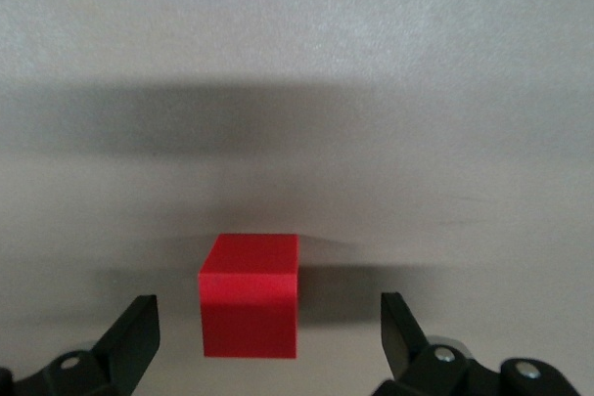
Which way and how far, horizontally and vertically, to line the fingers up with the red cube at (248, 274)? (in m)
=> Left by 0.006 m, up by 0.025 m.
